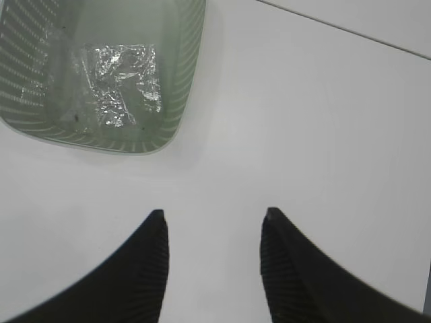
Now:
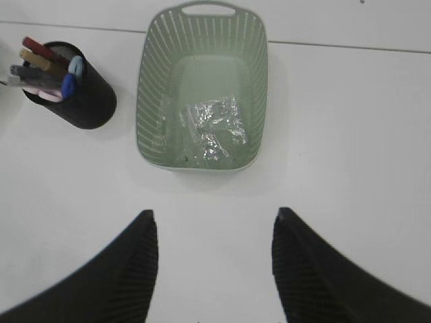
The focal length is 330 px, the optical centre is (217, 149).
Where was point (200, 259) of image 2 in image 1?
[79, 249]
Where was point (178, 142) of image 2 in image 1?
[66, 94]
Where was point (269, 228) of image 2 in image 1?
[173, 217]
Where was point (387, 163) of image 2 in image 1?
[311, 158]
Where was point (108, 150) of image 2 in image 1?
out of view
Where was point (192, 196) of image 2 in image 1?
[79, 169]
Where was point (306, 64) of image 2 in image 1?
[247, 24]
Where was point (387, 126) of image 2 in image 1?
[319, 118]
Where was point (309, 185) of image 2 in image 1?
[226, 172]
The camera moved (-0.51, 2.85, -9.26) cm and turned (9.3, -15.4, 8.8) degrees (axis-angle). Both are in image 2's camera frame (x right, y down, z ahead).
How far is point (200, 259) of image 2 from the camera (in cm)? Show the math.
Same point in image 1: (79, 249)
Lens distortion: small
Corrected for the turn = (79, 249) rotated by (-9.3, 15.4, -8.8) degrees = (189, 316)
Disparity in y = 316 - 259 = 57 px
Pixels from centre = 316 - 149 = 167 px
Depth = (focal length * move down - pixels from centre * move ahead) / disparity = (330 * 2.85 - 167 * (-9.26)) / 57 = (940.5 - (-1546.42)) / 57 = 2486.92 / 57 = 43.6 cm
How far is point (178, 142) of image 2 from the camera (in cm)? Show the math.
Same point in image 1: (66, 94)
Lens distortion: small
Corrected for the turn = (66, 94) rotated by (-9.3, 15.4, -8.8) degrees = (162, 165)
Disparity in y = 165 - 142 = 23 px
Pixels from centre = 165 - 149 = 16 px
Depth = (focal length * move down - pixels from centre * move ahead) / disparity = (330 * 2.85 - 16 * (-9.26)) / 23 = (940.5 - (-148.16)) / 23 = 1088.66 / 23 = 47.3 cm
